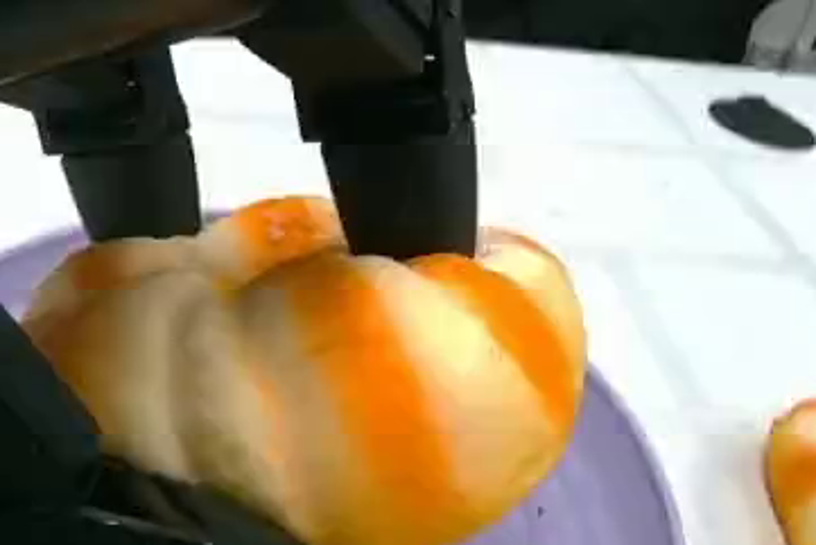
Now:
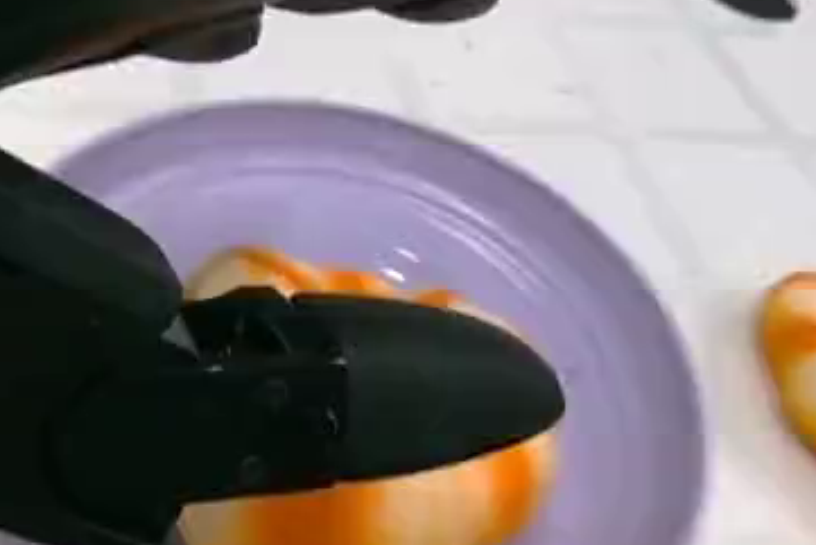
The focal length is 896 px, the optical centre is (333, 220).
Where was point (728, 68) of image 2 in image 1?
[739, 195]
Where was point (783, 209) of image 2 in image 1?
[798, 338]
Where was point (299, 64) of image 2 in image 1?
[273, 182]
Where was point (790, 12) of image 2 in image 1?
[808, 141]
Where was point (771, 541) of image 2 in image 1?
out of view
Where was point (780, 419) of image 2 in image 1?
out of view
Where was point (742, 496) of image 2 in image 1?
out of view
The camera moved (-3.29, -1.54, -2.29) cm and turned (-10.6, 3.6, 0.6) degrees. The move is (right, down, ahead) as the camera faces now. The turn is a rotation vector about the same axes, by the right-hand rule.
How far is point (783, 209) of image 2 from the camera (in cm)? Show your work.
In image 1: (798, 338)
Lens distortion: small
With the camera's turn undone = (798, 338) rotated by (10.6, -3.6, -0.6) degrees = (726, 166)
Disparity in x = 726 - 783 = -57 px
Pixels from centre = 726 - 333 = 393 px
Depth = (focal length × move right - pixels from centre × move ahead) / disparity = (896 × (-3.29) - 393 × (-2.29)) / (-57) = (-2947.84 - (-899.97)) / (-57) = -2047.87 / (-57) = 35.9 cm
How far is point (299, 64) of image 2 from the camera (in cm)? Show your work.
In image 1: (273, 182)
Lens distortion: small
With the camera's turn undone = (273, 182) rotated by (10.6, -3.6, -0.6) degrees = (212, 13)
Disparity in x = 212 - 299 = -87 px
Pixels from centre = 212 - 333 = -121 px
Depth = (focal length × move right - pixels from centre × move ahead) / disparity = (896 × (-3.29) - (-121) × (-2.29)) / (-87) = (-2947.84 - 277.09) / (-87) = -3224.93 / (-87) = 37.1 cm
